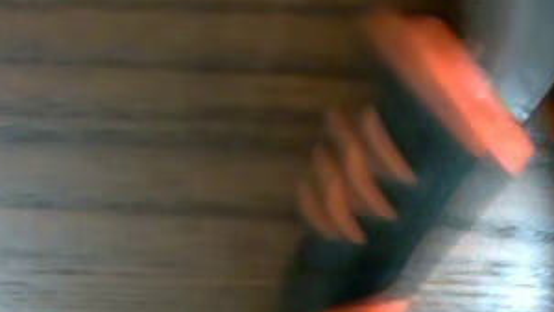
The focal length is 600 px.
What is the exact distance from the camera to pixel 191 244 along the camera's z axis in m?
0.09

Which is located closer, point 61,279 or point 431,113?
point 431,113

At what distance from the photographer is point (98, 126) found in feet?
0.26

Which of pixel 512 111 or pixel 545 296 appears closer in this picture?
pixel 512 111

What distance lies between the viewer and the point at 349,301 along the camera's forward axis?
0.230 ft

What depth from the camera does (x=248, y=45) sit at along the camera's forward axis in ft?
0.24

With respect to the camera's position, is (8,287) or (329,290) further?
(8,287)

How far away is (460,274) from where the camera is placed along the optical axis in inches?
3.29

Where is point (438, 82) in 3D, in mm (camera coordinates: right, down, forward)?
(16, -7, 61)

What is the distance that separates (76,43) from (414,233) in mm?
48

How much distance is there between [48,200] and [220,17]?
3.6cm

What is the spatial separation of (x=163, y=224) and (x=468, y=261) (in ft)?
0.14

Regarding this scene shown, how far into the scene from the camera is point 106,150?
8.2 cm

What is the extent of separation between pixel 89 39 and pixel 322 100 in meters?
0.03

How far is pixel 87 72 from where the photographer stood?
0.256 feet

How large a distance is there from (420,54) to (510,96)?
10 mm

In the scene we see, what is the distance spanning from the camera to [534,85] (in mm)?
61

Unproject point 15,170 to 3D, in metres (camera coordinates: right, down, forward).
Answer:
(-0.036, 0.002, 0.084)

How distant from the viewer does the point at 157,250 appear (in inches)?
3.43

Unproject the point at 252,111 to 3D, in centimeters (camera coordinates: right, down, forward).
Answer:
(-0.3, -0.6, 7.8)
